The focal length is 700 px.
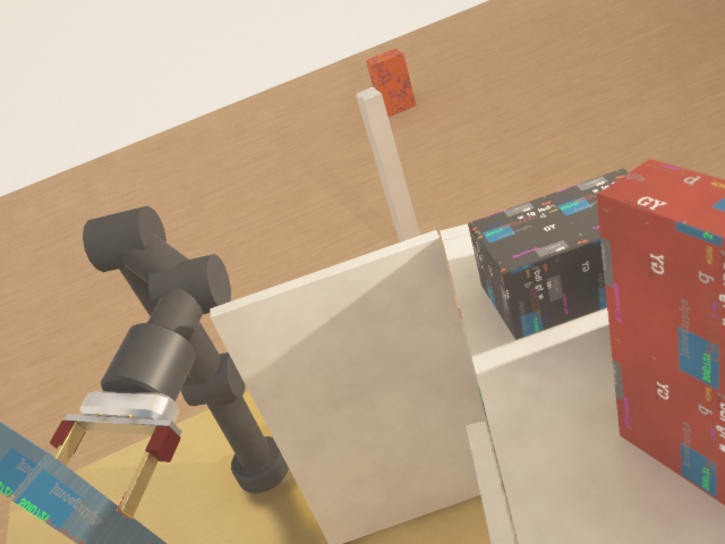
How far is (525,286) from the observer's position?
19.67 inches

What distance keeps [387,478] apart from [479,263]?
0.37m

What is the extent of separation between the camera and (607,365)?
483 mm

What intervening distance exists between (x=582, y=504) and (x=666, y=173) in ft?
0.64

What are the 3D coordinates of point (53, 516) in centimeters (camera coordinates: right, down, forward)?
(-22.9, 18.1, 52.2)

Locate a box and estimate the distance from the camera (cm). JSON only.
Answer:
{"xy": [544, 257], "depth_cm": 49.1}

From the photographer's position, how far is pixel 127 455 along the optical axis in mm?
1117

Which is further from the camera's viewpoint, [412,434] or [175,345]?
[412,434]

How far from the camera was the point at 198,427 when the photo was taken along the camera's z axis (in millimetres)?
1122

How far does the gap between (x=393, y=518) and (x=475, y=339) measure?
0.42 meters

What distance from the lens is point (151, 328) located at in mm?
664

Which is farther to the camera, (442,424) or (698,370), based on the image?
(442,424)

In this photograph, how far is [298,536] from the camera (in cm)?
90.8

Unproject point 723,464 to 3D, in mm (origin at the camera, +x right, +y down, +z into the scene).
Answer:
(186, 99, 363)

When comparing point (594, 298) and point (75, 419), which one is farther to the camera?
point (75, 419)

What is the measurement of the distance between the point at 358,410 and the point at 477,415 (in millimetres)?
141

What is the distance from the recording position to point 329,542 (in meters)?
0.87

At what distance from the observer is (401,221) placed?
8.865ft
